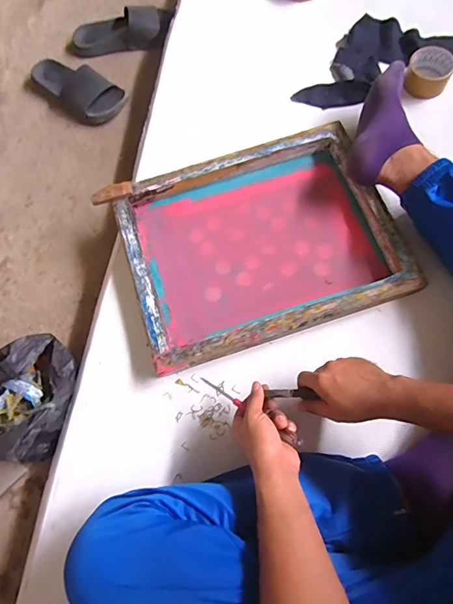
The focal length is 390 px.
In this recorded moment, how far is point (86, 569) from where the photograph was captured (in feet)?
1.424

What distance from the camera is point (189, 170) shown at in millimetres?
727

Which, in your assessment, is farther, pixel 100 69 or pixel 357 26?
pixel 100 69

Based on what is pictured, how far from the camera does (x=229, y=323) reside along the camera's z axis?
0.666 meters

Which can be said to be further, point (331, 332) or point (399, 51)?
point (399, 51)

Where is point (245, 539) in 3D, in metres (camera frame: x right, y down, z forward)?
(0.022, 0.278, 0.455)

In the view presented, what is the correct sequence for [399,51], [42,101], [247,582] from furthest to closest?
[42,101], [399,51], [247,582]

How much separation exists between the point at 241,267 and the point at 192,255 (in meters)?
0.092

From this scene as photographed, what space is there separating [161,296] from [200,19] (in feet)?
2.165

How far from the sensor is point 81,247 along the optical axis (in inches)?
32.18

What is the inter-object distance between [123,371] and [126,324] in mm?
82

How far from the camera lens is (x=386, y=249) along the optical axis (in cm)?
65.9

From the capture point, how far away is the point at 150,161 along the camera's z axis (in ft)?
2.627

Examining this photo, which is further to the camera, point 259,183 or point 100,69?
point 100,69

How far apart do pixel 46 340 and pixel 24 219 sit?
363 mm

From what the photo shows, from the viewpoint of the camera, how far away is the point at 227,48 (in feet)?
2.853

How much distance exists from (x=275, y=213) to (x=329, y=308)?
211mm

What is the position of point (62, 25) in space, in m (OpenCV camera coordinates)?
(-0.439, -0.743, 1.044)

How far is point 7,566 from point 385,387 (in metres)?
0.668

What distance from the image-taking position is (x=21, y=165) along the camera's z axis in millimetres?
907

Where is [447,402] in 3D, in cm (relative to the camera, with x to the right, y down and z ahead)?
(24.7, 11.2, 43.4)

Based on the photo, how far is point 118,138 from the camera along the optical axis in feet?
2.915

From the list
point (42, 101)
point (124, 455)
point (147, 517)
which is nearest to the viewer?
point (147, 517)
